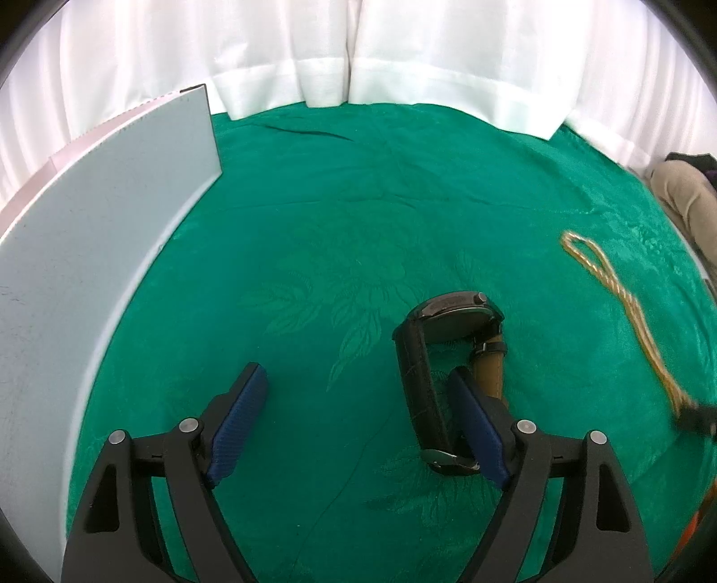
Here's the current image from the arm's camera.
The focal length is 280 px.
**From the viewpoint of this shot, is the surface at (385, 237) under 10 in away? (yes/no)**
Yes.

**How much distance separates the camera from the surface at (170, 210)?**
7 in.

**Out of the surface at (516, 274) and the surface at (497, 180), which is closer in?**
The surface at (516, 274).

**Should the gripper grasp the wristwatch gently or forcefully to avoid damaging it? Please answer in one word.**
Gently

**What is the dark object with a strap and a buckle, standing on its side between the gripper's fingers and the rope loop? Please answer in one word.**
Watch

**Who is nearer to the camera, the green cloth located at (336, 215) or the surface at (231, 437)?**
The surface at (231, 437).

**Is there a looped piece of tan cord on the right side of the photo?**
Yes, a looped tan cord lies on the right side.

